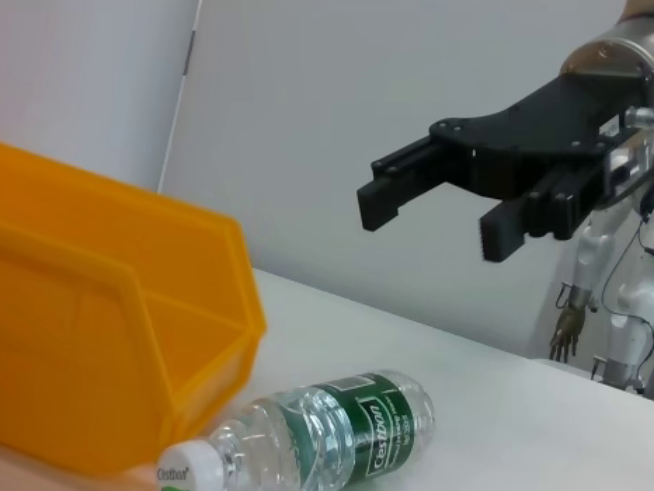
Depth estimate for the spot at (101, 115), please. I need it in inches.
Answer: 28.8 in
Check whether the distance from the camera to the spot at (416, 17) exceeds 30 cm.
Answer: yes
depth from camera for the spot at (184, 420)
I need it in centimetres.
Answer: 42.6 cm
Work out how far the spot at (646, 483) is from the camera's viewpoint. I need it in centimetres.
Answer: 61.0 cm
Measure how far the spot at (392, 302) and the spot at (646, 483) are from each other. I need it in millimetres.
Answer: 321 mm
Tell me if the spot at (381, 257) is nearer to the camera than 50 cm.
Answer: no
